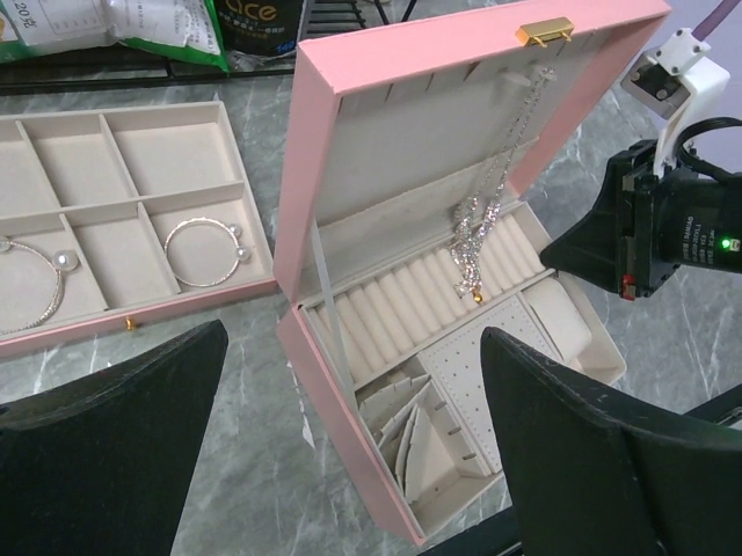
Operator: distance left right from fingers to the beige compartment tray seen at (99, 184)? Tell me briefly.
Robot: 8.2 in left, roughly.
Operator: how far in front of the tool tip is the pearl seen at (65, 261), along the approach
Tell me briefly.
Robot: About 5.1 in.
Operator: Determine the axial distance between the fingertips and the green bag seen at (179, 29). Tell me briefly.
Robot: 10.7 in forward.
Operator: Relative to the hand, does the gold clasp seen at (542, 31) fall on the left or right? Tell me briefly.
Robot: That's right.
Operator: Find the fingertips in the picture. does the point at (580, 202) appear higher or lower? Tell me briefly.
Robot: In the picture, the point at (580, 202) appears higher than the fingertips.
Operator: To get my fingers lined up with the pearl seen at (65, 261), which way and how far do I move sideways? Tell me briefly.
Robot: 8.4 in left, more or less.
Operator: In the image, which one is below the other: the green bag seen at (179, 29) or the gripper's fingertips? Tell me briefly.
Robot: The gripper's fingertips appear below the green bag seen at (179, 29) in the image.
